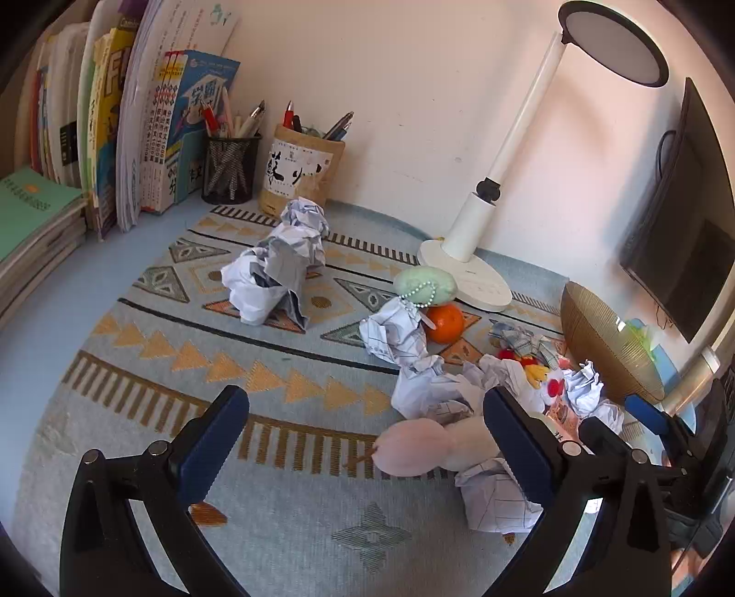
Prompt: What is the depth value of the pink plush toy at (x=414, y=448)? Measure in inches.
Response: 5 in

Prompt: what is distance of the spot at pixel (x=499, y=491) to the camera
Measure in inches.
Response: 5 in

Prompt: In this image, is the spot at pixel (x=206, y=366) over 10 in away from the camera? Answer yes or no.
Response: no

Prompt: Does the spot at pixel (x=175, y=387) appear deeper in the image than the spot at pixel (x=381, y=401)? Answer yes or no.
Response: no

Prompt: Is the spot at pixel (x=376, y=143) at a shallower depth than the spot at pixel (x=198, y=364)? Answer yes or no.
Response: no

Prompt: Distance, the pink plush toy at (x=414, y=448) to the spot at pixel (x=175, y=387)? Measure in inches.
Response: 6 in

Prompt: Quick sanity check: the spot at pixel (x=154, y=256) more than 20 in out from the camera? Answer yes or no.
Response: no

